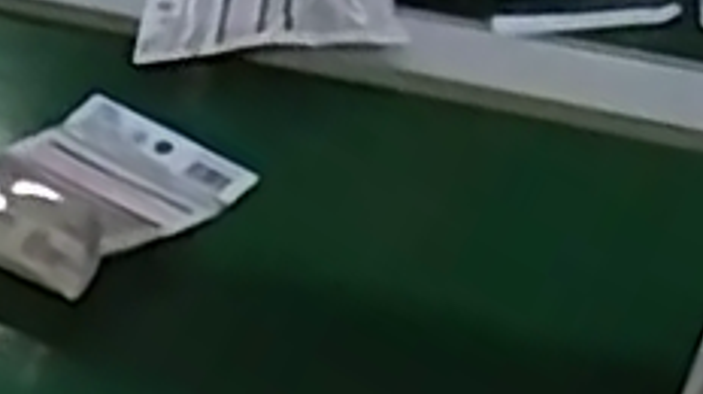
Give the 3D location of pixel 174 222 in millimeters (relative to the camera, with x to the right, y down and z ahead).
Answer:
(-78, 11, 751)

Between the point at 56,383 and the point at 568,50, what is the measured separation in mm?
306

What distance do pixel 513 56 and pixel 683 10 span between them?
95 millimetres

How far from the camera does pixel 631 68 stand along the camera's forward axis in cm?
87.5

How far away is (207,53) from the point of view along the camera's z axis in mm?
836

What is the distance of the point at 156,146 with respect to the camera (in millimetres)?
797

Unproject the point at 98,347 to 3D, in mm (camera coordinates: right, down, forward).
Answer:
(-120, 71, 807)

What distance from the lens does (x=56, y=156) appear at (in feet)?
2.53

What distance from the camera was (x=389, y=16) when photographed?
838mm

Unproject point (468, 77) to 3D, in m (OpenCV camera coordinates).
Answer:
(0.058, -0.060, 0.854)

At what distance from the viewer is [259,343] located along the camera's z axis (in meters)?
0.85

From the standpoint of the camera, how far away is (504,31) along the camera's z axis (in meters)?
0.87

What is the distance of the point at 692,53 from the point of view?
88.2 cm

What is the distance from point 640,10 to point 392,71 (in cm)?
14.3

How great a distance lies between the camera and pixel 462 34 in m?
0.86
